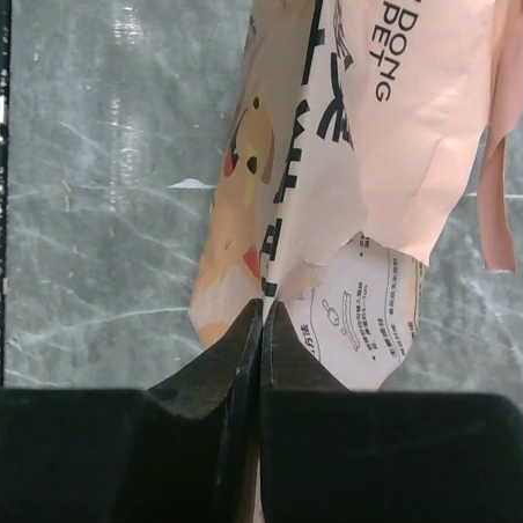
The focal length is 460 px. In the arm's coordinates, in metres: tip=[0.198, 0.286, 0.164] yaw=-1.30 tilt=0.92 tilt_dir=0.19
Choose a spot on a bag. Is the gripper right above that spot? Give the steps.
Bag: pixel (377, 133)
Going straight down, the gripper lands at: (250, 294)
Offset right in the picture ≈ 0.042 m
Offset up in the picture ≈ 0.064 m
Picture right, in the arm's axes = (cos(yaw), sin(yaw)) = (cos(-1.30), sin(-1.30)) = (0.267, -0.964)
Picture up, in the arm's axes = (-sin(yaw), cos(yaw)) = (0.964, 0.267)
Move = offset right × picture right + offset up × picture up = 0.042 × (0.267, -0.964) + 0.064 × (0.964, 0.267) = (0.073, -0.023) m
Goal = tip + move = (0.198, 0.286) + (0.073, -0.023) = (0.271, 0.263) m
Distance to move = √(0.073² + (-0.023)²) = 0.077 m
Lined up (within 0.02 m)? 0.077 ≥ 0.02, so no
